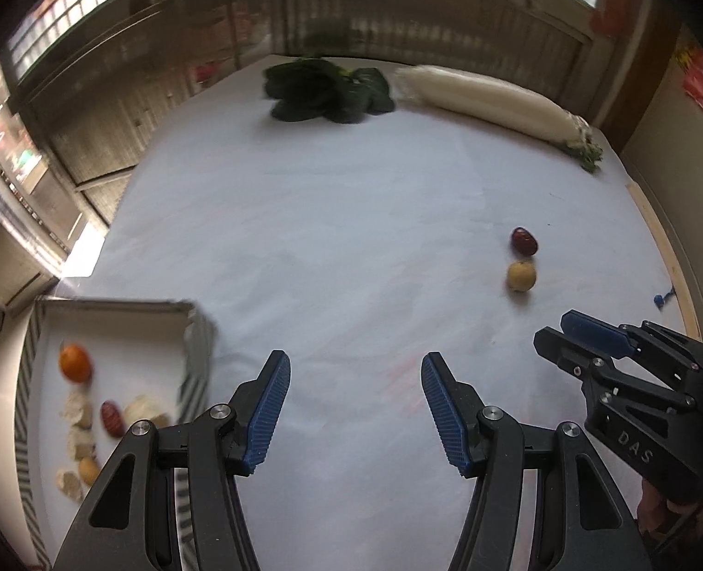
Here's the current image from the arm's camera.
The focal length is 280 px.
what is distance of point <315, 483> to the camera Close to 13.7 centimeters.
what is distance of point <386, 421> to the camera Depth: 15.7 centimeters.
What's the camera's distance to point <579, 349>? I'd say 11.3 centimeters.
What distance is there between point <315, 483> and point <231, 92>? About 51.3 centimeters, straight-line.
